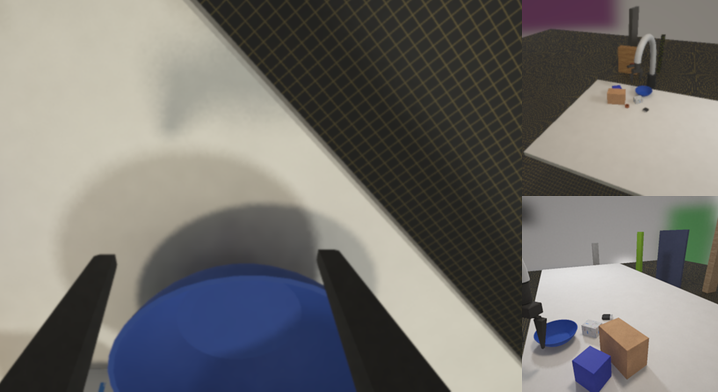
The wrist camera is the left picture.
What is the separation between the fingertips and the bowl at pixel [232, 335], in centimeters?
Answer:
13.5
